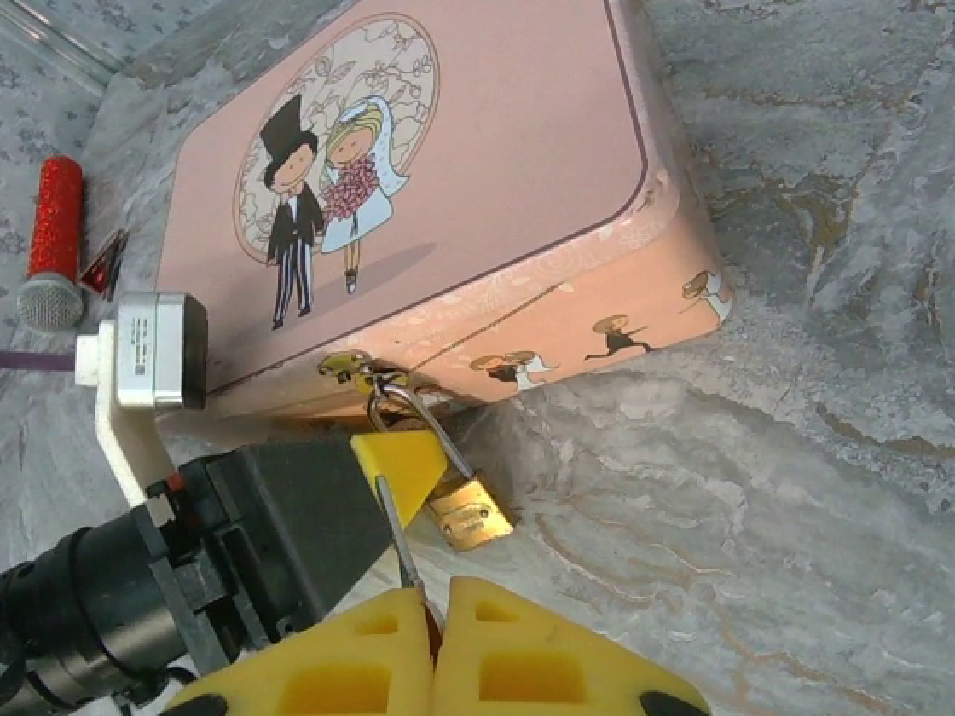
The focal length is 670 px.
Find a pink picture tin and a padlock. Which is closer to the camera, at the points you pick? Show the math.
Pink picture tin: at (447, 196), depth ≈ 22.1 cm
Padlock: at (463, 508), depth ≈ 25.9 cm
Depths: 22.1 < 25.9
Closer to the camera: pink picture tin
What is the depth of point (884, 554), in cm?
18.8
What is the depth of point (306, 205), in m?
0.271
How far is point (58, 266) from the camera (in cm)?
58.7
